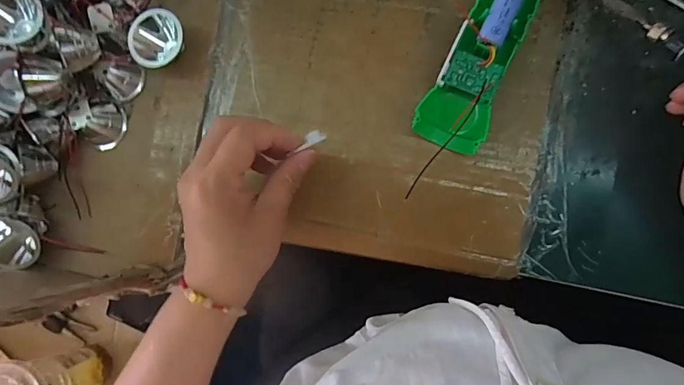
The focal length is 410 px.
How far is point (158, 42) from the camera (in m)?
0.306
